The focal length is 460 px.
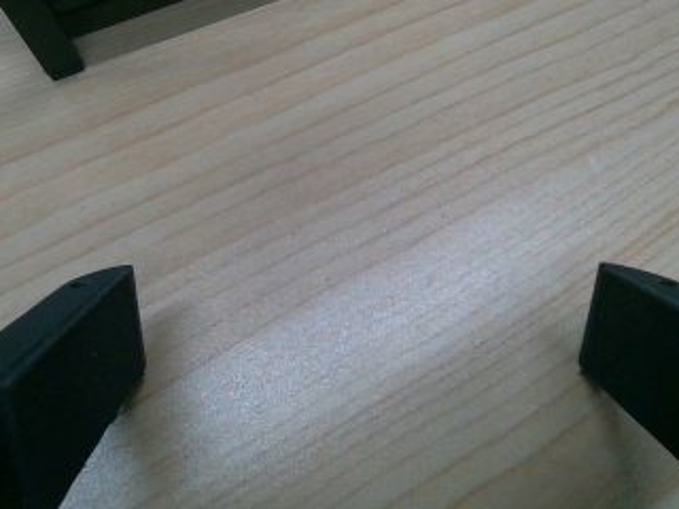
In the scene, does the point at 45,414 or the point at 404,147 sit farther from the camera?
the point at 404,147

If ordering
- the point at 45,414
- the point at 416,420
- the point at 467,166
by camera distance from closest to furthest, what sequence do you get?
1. the point at 45,414
2. the point at 416,420
3. the point at 467,166

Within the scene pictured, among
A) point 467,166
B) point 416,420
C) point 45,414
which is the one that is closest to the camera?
point 45,414

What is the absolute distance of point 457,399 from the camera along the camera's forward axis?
103 millimetres

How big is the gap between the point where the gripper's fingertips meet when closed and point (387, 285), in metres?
0.009

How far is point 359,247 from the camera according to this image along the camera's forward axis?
120 mm

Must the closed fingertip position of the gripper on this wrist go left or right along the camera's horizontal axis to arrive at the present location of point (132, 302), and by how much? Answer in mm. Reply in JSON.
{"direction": "left", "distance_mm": 42}

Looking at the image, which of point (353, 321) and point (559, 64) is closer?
point (353, 321)

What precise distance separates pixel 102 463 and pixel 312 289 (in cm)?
5.9

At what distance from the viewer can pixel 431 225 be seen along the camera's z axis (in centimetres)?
12.4

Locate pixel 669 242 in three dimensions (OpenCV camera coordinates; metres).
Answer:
(0.085, -0.003, 0.124)

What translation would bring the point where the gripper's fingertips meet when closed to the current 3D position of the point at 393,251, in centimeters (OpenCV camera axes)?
(1.1, -0.8, 0.6)

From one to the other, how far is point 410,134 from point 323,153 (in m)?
0.03

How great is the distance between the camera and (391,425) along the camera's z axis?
3.93 inches

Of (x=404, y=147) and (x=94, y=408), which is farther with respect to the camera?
(x=404, y=147)

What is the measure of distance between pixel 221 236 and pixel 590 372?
0.302 ft

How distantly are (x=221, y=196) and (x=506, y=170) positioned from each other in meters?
0.08

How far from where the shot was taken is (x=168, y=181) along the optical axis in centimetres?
12.7

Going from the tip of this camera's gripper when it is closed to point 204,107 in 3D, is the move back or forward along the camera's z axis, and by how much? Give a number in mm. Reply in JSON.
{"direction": "forward", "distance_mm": 26}

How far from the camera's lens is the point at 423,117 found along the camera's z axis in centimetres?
14.2

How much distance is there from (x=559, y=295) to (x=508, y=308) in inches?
0.53

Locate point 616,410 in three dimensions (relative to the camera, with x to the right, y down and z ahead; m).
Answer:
(0.060, 0.034, 0.103)

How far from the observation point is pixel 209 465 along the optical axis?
94mm

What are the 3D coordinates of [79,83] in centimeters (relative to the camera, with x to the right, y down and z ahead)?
(-8.4, -5.5, 14.3)

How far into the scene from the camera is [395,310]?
0.11 metres

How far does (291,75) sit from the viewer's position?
0.15 m

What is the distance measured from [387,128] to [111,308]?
0.09m
